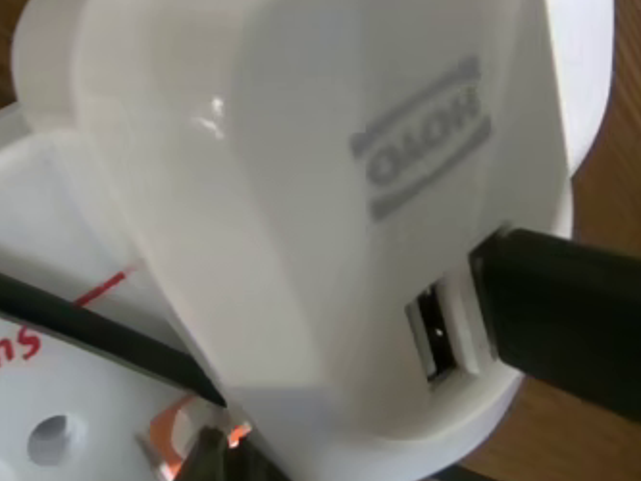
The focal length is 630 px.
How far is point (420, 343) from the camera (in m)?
0.065
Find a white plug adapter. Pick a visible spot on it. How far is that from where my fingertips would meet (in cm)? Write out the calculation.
Where the fingertips would meet: at (235, 460), depth ~ 9.5 cm
White plug adapter: at (308, 104), depth ~ 4.7 cm
Ahead = object depth - fingertip depth = 4.7 - 9.5 = -4.8 cm
Right of the fingertips ~ 0.6 cm
Down from the fingertips ~ -4.4 cm
Distance = sqrt(ahead**2 + right**2 + down**2) = sqrt((-4.8)**2 + 0.6**2 + (-4.4)**2) = 6.5 cm
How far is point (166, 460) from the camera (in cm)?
9.3
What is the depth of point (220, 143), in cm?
4.5
